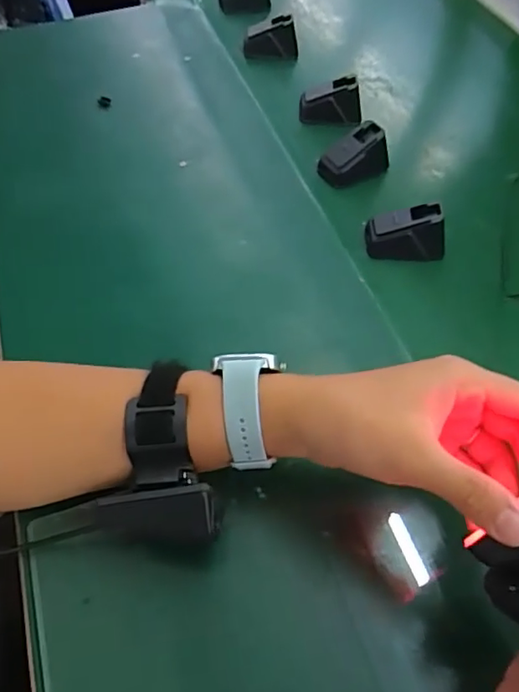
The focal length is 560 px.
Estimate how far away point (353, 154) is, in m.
0.526
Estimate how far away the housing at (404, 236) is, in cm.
48.8
